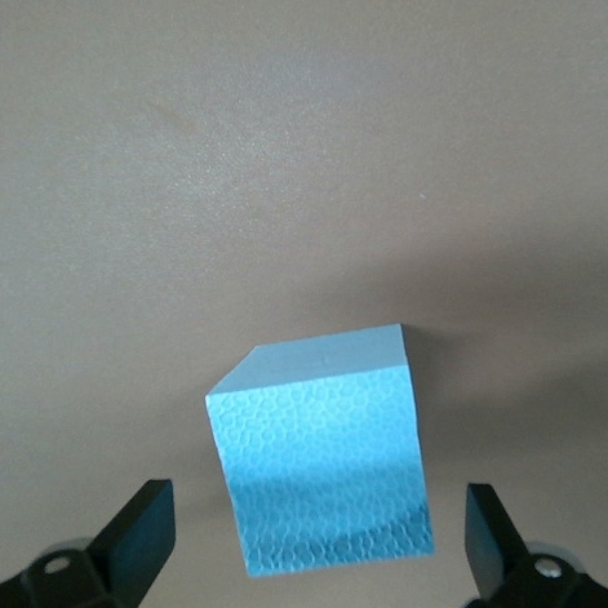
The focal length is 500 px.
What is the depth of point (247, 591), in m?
0.221
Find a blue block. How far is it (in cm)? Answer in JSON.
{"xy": [315, 413], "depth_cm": 14.0}
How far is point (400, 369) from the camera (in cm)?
13.7
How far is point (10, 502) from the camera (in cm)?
21.9
